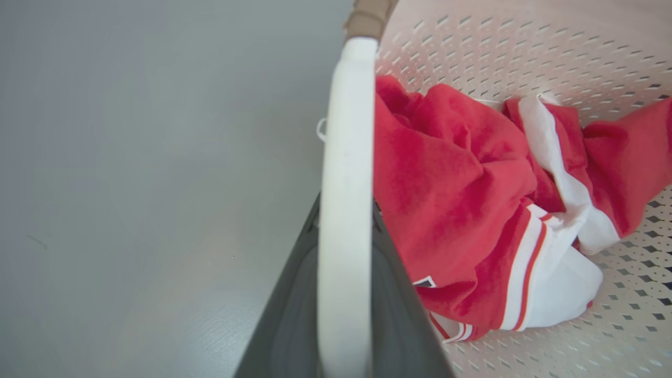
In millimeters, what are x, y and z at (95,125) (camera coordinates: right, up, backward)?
(-241, 56, -249)

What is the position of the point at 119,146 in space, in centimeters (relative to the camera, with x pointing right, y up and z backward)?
(-21.2, 3.4, -24.6)

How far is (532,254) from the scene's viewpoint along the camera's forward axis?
6.39 inches

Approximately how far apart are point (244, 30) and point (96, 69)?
16.0cm

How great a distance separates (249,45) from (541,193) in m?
0.29

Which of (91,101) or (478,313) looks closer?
(478,313)

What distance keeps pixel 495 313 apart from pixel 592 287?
0.13 m

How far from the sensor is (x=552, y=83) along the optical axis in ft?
0.67

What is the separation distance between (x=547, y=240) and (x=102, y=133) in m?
0.39

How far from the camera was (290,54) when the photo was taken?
25.2cm

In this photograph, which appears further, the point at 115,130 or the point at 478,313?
the point at 115,130

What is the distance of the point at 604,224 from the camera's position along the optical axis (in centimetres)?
20.2

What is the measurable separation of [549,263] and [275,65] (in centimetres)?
28.0

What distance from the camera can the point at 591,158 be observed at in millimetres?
214

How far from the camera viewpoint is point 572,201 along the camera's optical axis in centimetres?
19.1

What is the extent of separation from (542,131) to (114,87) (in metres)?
0.40

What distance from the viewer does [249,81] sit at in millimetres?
250

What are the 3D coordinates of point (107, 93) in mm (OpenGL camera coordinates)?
(-231, 89, -251)

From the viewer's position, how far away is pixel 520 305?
16.3 cm

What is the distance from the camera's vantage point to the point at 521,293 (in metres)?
0.16
